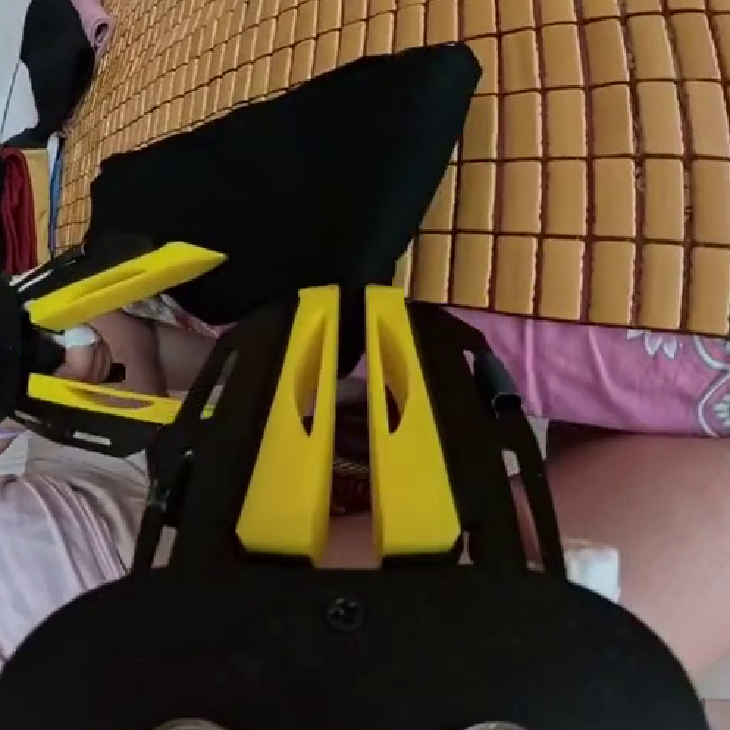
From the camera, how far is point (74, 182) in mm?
575

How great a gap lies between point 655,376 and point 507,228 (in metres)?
0.107

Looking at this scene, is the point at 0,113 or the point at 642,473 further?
the point at 0,113

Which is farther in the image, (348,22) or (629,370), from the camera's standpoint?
(348,22)

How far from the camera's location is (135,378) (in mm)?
506

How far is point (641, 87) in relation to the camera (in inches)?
5.60

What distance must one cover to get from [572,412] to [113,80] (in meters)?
0.729

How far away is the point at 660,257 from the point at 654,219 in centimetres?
1.8

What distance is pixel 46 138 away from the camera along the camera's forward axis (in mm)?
564

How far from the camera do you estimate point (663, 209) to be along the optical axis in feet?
0.496

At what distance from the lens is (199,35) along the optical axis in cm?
32.5

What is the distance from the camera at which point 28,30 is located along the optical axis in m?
0.481

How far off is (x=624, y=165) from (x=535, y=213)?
5.1 cm

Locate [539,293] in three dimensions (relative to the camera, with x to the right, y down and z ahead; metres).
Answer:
(0.087, -0.033, 0.191)

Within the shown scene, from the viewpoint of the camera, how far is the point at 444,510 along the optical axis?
0.068m

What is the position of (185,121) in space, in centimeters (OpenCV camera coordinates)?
(-18.7, -24.6, 34.9)

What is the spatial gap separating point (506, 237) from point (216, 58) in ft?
1.105

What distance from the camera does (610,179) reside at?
163 millimetres

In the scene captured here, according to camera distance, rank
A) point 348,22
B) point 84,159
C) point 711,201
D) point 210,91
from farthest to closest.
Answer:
point 84,159 → point 210,91 → point 348,22 → point 711,201

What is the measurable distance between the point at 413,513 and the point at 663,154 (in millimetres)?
192

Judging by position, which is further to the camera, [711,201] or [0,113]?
[0,113]

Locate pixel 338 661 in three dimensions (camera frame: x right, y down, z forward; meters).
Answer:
(-0.003, 0.038, 0.046)

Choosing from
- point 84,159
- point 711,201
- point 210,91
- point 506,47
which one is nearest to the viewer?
point 711,201
